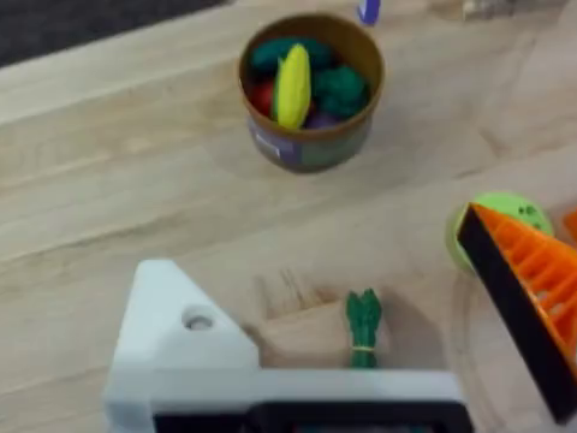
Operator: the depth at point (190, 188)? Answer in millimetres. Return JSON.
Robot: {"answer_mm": 517}
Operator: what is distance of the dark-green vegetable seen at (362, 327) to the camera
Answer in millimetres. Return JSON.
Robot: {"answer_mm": 419}
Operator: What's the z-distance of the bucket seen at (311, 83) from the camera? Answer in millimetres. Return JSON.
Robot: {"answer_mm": 494}
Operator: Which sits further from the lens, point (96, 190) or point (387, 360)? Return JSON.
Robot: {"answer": "point (96, 190)"}
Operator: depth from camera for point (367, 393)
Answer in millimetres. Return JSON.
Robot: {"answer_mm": 106}
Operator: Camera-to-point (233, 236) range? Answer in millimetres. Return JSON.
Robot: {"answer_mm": 487}
